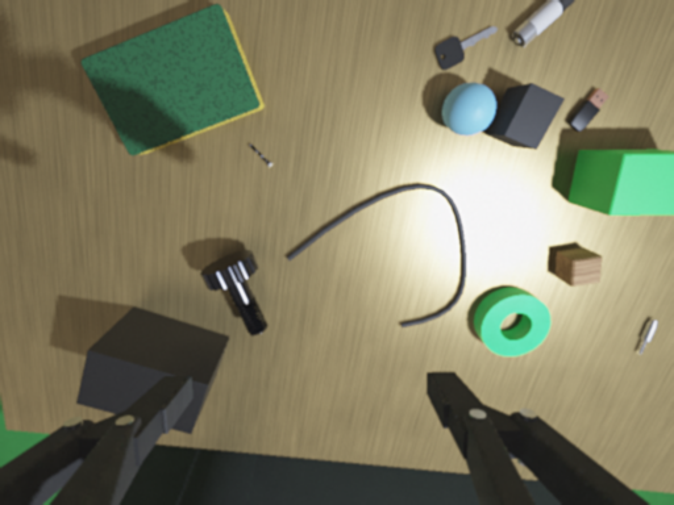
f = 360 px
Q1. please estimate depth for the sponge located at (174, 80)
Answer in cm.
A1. Estimated at 27 cm.

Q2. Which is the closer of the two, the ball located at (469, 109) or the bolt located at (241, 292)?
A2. The closer one is the ball.

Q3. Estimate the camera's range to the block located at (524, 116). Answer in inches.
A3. Around 11 in.

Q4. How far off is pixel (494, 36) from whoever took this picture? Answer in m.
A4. Depth: 0.29 m.

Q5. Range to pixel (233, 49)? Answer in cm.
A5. Depth: 27 cm.

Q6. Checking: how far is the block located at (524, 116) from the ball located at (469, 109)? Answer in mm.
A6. Roughly 44 mm.

